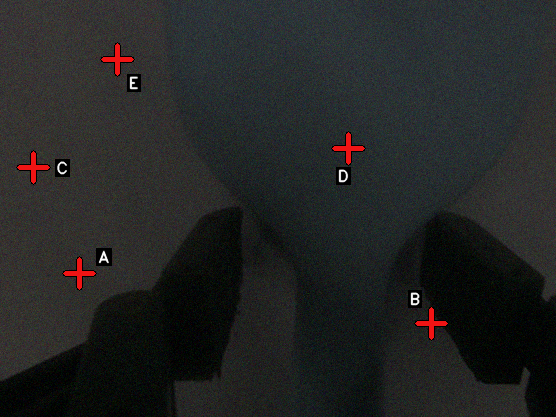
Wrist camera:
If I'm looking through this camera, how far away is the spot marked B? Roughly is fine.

About 11 centimeters from the camera.

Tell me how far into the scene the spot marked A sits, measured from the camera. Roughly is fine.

About 12 centimeters.

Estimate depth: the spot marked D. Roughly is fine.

I'd say 6 centimeters.

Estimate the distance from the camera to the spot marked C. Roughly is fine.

12 centimeters from the camera.

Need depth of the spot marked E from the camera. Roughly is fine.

Depth: 11 centimeters.

